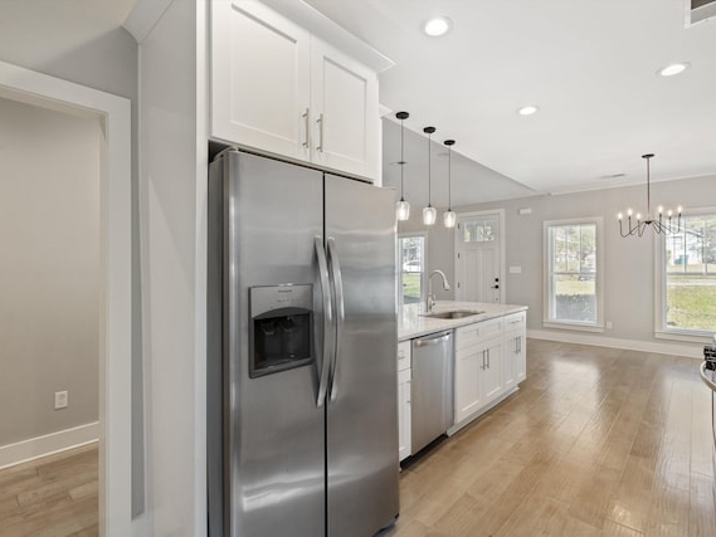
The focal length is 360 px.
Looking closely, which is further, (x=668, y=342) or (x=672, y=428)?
(x=668, y=342)

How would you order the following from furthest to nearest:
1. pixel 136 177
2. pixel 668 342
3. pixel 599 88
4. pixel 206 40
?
pixel 668 342
pixel 599 88
pixel 136 177
pixel 206 40

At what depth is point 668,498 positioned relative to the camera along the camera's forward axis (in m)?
2.06

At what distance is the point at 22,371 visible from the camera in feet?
8.56

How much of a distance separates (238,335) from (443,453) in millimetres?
2055

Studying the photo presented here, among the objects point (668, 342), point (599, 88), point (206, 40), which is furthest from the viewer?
point (668, 342)

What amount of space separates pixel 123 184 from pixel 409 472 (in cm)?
237

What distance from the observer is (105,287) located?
177 centimetres

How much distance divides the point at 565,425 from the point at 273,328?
9.40ft

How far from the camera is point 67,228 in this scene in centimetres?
281

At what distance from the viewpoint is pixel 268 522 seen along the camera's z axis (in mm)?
1339

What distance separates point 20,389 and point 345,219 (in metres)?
2.71

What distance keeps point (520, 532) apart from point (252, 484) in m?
1.44

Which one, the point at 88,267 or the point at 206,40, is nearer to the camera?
the point at 206,40

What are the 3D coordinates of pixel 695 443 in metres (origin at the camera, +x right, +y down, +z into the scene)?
(2.55, 1.32, 2.67)

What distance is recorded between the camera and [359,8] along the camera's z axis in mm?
1778

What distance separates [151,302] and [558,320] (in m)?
6.62

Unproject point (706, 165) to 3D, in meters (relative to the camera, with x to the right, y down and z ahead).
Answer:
(4.64, -1.37, 4.70)

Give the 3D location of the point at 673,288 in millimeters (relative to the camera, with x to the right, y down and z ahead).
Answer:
(4770, 304, 5344)

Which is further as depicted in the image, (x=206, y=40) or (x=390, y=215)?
(x=390, y=215)

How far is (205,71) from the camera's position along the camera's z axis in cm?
131

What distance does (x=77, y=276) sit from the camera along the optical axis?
286 cm

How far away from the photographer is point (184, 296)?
1401 mm
